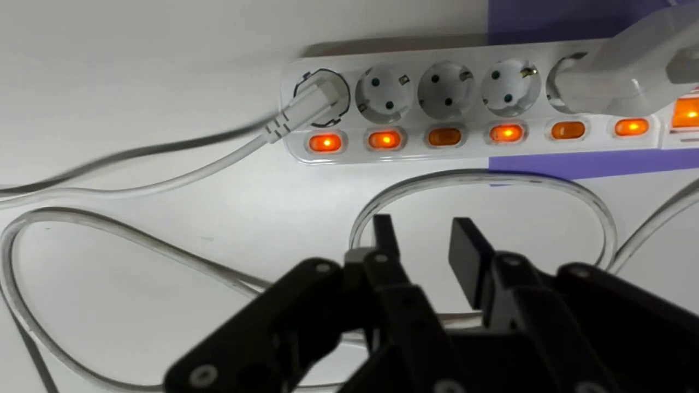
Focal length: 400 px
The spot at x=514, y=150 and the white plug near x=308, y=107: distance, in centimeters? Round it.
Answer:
I get 15 centimeters.
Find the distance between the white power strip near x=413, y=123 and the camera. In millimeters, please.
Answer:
The white power strip near x=413, y=123 sits about 275 millimeters away.
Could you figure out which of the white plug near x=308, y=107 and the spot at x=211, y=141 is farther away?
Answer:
Probably the spot at x=211, y=141.
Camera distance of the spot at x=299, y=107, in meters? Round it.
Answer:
0.25 meters from the camera.
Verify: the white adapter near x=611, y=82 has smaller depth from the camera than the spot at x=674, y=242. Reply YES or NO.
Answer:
YES.
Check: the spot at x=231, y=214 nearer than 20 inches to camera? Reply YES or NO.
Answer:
YES.
